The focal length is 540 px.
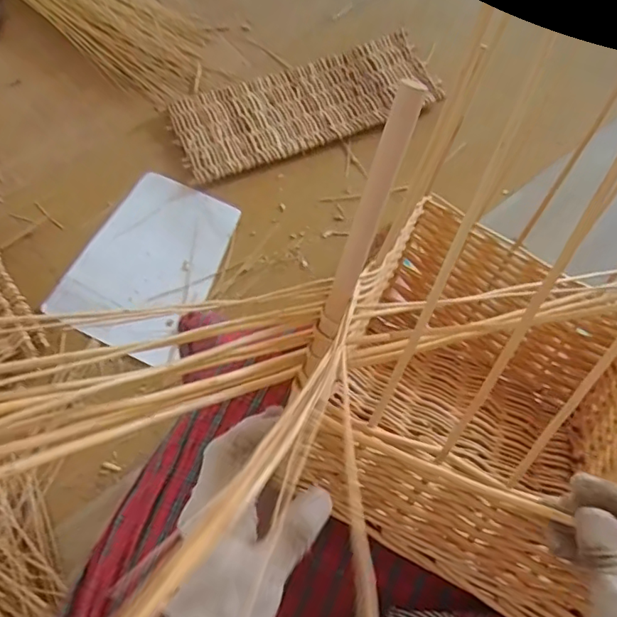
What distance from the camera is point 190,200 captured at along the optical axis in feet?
3.326

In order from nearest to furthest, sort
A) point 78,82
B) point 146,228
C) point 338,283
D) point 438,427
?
point 338,283
point 438,427
point 146,228
point 78,82

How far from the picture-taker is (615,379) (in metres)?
0.575

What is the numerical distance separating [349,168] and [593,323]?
1.925 feet

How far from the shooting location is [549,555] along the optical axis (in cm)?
41.2

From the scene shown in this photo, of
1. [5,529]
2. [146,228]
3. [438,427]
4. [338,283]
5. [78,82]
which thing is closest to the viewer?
[338,283]

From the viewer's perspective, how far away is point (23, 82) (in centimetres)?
111.5

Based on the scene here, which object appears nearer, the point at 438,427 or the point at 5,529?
the point at 438,427

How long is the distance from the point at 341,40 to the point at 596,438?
1032 millimetres

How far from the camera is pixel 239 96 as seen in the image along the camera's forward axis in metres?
1.121

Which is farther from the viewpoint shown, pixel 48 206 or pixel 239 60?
pixel 239 60

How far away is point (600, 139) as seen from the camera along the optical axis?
99.3 cm

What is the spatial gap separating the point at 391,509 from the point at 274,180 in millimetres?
743

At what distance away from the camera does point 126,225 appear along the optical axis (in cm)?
100.4

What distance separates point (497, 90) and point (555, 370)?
759mm

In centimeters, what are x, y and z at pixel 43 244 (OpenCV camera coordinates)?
(-49.4, -11.8, 100.4)

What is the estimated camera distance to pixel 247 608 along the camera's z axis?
308mm

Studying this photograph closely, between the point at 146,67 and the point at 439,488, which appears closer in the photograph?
the point at 439,488

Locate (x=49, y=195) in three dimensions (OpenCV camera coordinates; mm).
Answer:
(-508, -222, 1057)

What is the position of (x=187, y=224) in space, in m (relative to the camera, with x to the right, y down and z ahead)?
(-0.224, -0.154, 0.998)

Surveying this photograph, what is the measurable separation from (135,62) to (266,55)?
0.278 m

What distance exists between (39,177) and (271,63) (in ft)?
1.764

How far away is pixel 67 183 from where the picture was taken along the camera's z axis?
105.8 cm
